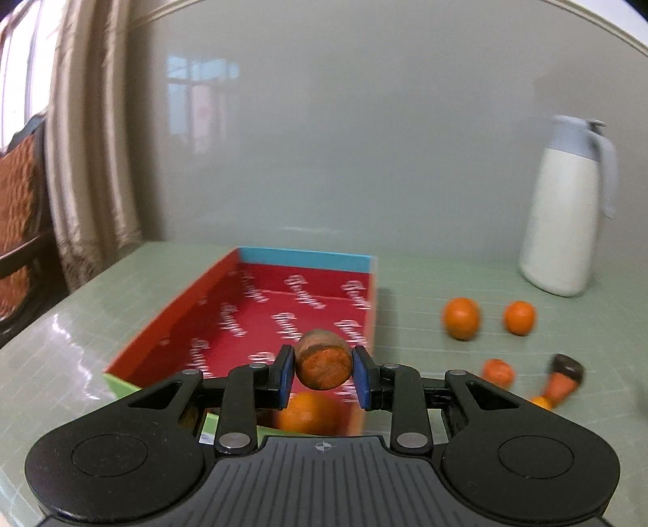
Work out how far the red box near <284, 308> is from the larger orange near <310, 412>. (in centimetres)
Straight line: 17.6 centimetres.
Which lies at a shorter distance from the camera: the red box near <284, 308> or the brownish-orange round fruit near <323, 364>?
The brownish-orange round fruit, by the look of it.
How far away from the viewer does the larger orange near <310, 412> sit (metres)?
Looks like 0.168 metres.
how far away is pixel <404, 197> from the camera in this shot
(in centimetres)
I'd say 47.4 centimetres.
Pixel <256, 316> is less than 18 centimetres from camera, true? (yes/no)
No
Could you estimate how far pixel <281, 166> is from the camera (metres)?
Its depth is about 0.495 metres.
